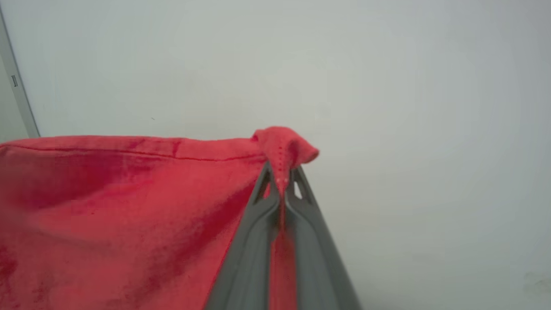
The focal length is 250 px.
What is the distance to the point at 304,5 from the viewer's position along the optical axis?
1.264 feet

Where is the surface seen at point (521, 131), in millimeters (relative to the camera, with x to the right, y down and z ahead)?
(337, -32, 320)

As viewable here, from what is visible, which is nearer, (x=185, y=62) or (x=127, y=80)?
(x=185, y=62)

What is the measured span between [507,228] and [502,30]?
0.969 ft

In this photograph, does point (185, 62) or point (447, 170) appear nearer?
point (447, 170)

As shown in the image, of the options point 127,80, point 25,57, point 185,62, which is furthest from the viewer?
point 25,57

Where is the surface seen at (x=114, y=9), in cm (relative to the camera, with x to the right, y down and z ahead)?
(-36.1, -32.7, 54.7)

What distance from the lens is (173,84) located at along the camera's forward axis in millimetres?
553

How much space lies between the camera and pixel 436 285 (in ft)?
1.50

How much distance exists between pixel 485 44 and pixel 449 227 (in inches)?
11.28

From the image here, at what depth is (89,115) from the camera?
28.90 inches

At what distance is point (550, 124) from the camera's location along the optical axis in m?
0.30

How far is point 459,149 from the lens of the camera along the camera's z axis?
1.185 feet

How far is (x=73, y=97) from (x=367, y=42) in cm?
83.3

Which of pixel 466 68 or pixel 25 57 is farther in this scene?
pixel 25 57

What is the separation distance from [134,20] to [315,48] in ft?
1.36

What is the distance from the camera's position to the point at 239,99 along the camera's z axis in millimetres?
496

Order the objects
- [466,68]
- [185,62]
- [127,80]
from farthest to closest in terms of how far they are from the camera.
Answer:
[127,80]
[185,62]
[466,68]

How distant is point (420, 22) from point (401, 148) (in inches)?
7.29

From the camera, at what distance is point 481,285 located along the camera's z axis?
420mm

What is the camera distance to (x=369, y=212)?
0.46 metres

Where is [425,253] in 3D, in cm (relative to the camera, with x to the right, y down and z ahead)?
(27.4, 18.1, 44.4)

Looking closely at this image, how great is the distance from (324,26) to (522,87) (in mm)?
284
